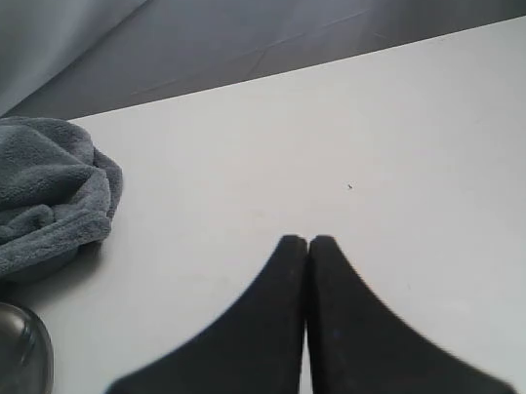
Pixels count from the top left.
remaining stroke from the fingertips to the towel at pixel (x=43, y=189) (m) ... 0.323
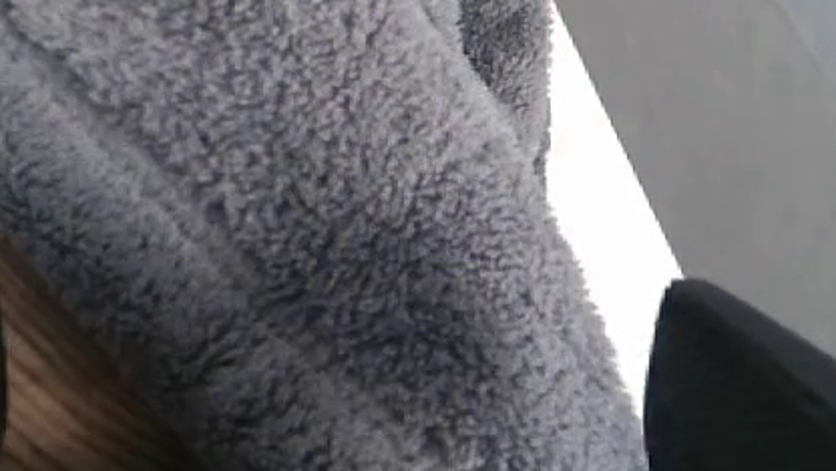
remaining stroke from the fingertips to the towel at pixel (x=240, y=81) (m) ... 0.035
